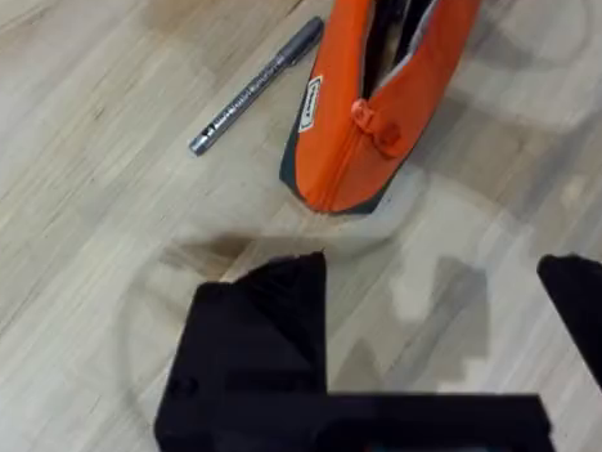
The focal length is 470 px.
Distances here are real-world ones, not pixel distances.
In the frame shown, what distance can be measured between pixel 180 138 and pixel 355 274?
0.543 ft

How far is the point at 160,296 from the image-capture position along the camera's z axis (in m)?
0.340

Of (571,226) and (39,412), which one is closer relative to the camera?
(39,412)

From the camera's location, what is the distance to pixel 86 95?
35.7 cm

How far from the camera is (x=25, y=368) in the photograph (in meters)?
0.330

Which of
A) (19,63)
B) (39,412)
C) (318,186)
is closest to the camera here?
(318,186)

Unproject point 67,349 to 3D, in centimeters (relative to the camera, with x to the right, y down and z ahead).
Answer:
(-16.1, 8.5, 33.3)

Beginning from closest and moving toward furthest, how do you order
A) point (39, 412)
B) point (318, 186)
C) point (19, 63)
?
point (318, 186) < point (39, 412) < point (19, 63)

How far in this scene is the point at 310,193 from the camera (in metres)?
0.309

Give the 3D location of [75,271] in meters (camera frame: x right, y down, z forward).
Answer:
(-0.159, 0.032, 0.340)

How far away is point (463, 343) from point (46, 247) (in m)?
0.310

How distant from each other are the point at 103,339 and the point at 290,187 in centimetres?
16.9

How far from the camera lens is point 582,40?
38.2cm

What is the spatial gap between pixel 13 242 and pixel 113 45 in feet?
0.529

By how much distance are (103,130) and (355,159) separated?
7.65 inches

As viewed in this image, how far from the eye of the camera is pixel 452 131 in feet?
1.203

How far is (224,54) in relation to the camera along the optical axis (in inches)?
14.40

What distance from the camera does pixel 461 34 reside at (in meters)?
0.291

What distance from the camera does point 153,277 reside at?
34.2 centimetres

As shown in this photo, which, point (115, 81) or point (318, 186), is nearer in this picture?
point (318, 186)

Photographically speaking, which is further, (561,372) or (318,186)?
(561,372)

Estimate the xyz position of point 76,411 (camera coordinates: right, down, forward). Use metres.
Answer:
(-0.153, 0.127, 0.328)

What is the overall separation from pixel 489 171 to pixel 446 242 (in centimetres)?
6.7
